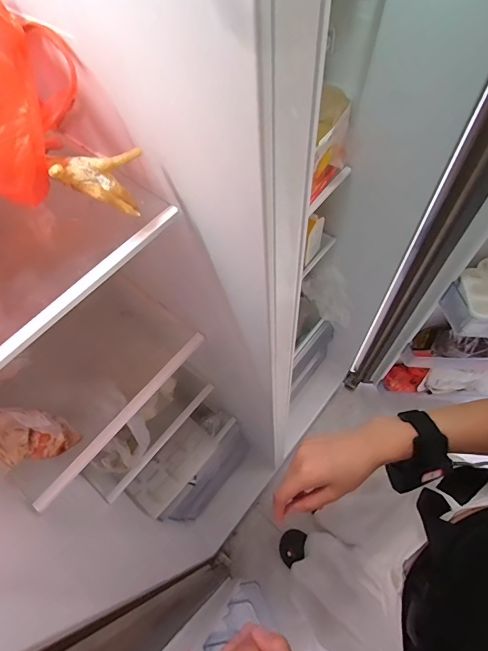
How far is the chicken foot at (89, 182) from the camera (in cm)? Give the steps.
Edges: (49, 169), (140, 215)
Real span ≈ 6.3 cm
Apparent span = √((140 - 49)² + (215 - 169)²) = 102 px
Focal length ≈ 380 px
Depth = focal length × real span / apparent span = 380 × 6.3 / 102 = 23.5 cm
